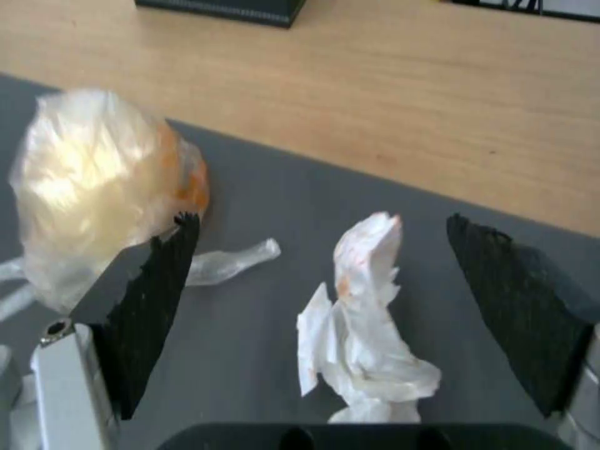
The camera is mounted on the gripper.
Operator: Say whether the surface at [305, 192] is located less than 400 millimetres from the camera that shot this. True or false?
Robot: true
Operator: Estimate the camera's range to the small plastic bag at pixel [93, 180]. Reply in plain English.
Robot: Relative to the camera, the small plastic bag at pixel [93, 180] sits at a depth of 134 millimetres.
Operator: What's the camera depth reading for the surface at [445, 344]? Reply in plain English.
Robot: The camera is separated from the surface at [445, 344] by 143 millimetres.
Operator: Where along the depth axis is the surface at [125, 267], counting from the camera? Reply in plain English.
Robot: Looking through the camera, the surface at [125, 267] is about 85 millimetres away.
Operator: Using depth, how far is the grey mat at pixel [262, 350] from the surface at [130, 313]? Reply in plain English.
Robot: The grey mat at pixel [262, 350] and the surface at [130, 313] are 74 millimetres apart.
Operator: Camera-to-crumpled tissue at pixel [359, 332] range? Reply in plain English.
Robot: The distance between the lens and the crumpled tissue at pixel [359, 332] is 105 millimetres.
Operator: Estimate the camera's range to the grey mat at pixel [262, 350]. Reply in plain English.
Robot: Seen from the camera, the grey mat at pixel [262, 350] lies at a depth of 141 millimetres.
